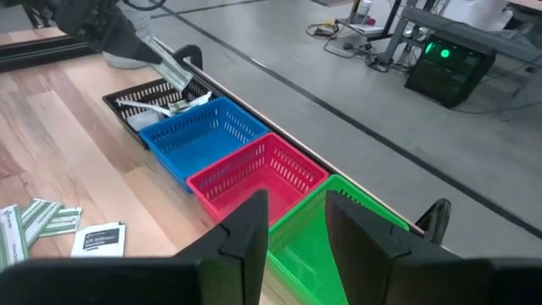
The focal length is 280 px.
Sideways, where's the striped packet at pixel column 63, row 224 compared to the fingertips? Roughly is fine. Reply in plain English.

Estimate: 0.26 m left.

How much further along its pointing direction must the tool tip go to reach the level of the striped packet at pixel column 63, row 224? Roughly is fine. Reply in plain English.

0.18 m along the approach axis.

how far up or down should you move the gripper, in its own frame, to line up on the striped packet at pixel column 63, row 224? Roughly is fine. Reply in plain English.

It's 0.14 m down.

